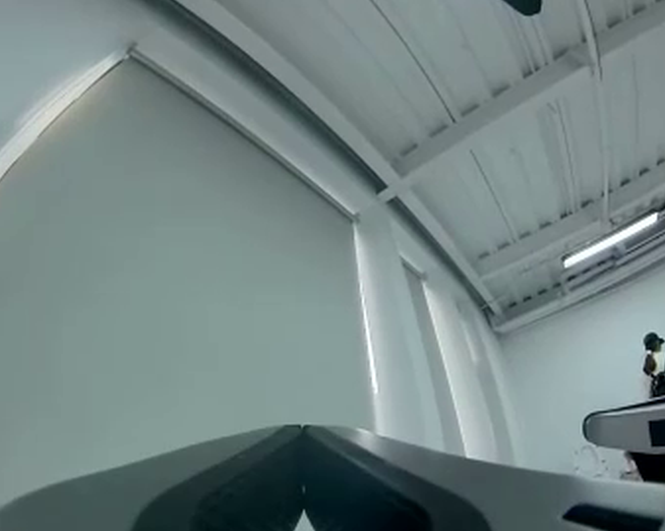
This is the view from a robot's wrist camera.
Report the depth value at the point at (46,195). The depth is 54.5 cm.
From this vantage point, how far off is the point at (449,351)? 227.5 cm or so.
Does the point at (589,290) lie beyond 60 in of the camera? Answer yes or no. Yes
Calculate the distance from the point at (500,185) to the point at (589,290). About 267.4 cm apart.
